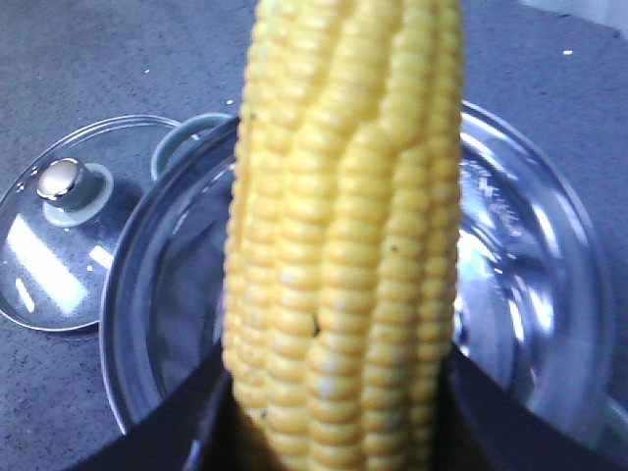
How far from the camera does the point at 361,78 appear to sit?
7.9 centimetres

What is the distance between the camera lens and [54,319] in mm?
402

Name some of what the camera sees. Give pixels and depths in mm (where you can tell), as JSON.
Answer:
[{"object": "metal knob", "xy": [65, 183], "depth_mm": 429}, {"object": "glass lid", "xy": [58, 236]}, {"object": "pot", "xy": [521, 256], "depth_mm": 228}, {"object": "yellow corn", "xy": [343, 246], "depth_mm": 79}]

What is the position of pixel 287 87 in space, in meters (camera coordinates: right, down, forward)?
(-0.005, -0.023, 0.082)

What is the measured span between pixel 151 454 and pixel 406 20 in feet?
0.254

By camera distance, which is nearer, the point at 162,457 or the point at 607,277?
the point at 162,457

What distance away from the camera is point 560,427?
176 mm

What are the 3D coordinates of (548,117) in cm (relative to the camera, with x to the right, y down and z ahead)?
(19.5, -9.2, 41.1)

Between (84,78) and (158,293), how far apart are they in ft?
1.369

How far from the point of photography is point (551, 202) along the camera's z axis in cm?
22.1

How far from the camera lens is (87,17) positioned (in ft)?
2.127

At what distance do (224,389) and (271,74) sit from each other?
0.183ft

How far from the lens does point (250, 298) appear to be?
8.5 centimetres

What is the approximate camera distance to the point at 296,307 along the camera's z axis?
0.080m

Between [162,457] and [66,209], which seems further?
[66,209]

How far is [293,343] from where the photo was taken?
0.265 ft

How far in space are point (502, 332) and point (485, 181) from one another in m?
0.075

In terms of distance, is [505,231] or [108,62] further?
[108,62]
